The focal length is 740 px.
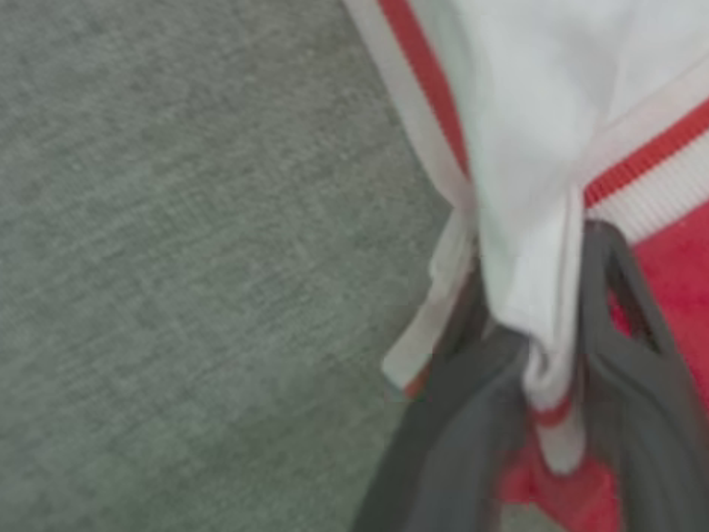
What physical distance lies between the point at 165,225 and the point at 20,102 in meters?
0.02

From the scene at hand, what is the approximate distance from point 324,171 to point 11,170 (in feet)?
0.12

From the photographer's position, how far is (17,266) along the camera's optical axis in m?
0.10

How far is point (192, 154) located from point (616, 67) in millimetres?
57

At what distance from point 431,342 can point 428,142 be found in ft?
0.09

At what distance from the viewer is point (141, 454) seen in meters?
0.11

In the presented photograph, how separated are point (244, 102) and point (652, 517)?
0.217 feet

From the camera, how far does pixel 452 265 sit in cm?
10.1

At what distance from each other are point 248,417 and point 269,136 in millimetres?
39

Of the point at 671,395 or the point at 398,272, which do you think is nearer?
the point at 671,395

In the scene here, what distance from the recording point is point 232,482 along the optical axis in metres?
0.11

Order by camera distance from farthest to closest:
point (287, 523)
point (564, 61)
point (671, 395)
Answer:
point (287, 523) → point (564, 61) → point (671, 395)

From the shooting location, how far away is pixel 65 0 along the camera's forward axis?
0.301 ft

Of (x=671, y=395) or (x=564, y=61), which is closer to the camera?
(x=671, y=395)

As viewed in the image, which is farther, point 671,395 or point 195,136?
point 195,136

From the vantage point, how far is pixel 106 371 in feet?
0.34

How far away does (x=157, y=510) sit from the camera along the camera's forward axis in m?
0.11

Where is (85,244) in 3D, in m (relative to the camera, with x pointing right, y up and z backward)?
(-0.032, 0.003, -0.100)

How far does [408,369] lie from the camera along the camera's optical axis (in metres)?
0.10

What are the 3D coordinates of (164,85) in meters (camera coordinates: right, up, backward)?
(-0.022, 0.022, -0.094)

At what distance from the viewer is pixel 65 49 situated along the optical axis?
93 mm

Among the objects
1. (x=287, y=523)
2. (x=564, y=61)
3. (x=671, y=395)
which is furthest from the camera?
(x=287, y=523)

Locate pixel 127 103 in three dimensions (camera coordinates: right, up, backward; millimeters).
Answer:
(-26, 20, -95)
